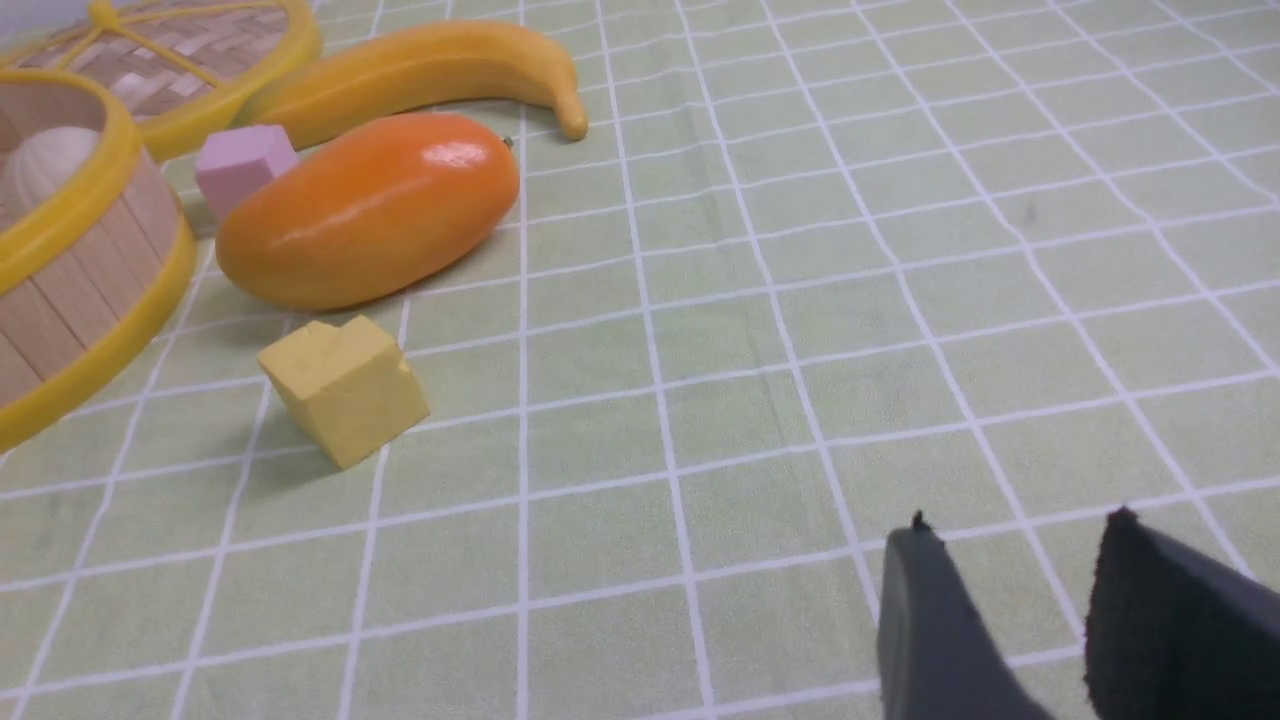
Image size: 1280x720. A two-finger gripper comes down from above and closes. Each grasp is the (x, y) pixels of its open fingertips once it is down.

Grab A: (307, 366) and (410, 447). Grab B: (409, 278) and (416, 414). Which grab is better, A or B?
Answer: A

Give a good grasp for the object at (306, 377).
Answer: [[274, 452], [427, 361]]

